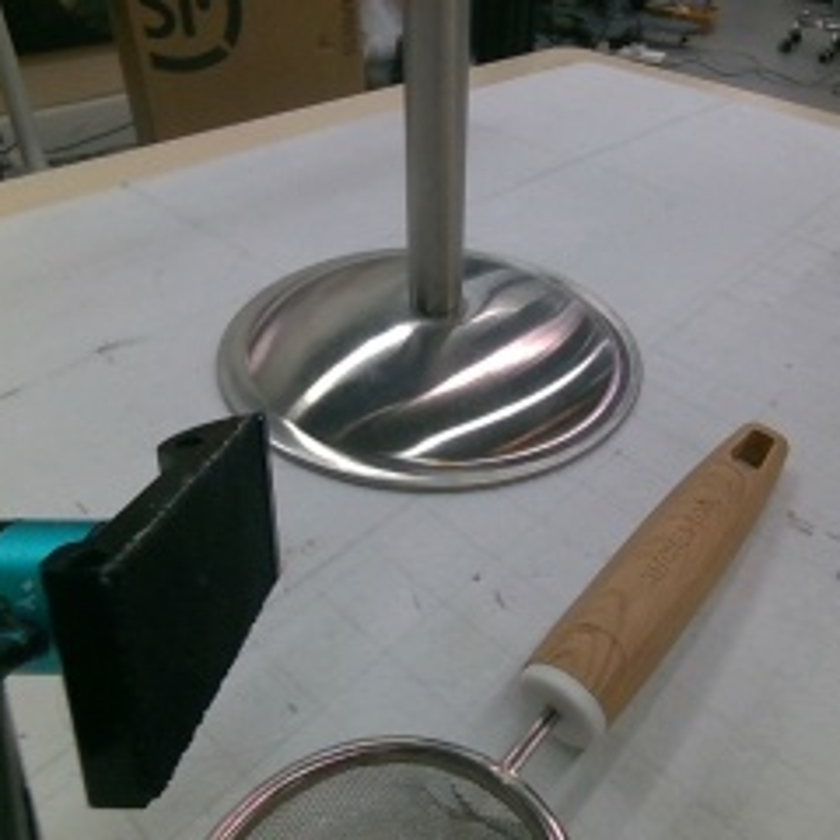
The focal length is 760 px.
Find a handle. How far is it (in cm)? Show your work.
Pixel: (663, 568)
Edge pixels: (624, 547), (699, 611)
Size in pixels = sqrt((699 - 624)^2 + (611 - 547)^2) = 99 px
Real size ≈ 2.2 cm
Depth = focal length * real size / size in pixels = 760 * 2.2 / 99 = 16.9 cm
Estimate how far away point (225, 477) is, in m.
0.09
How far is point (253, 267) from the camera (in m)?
0.32
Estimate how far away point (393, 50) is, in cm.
230.8
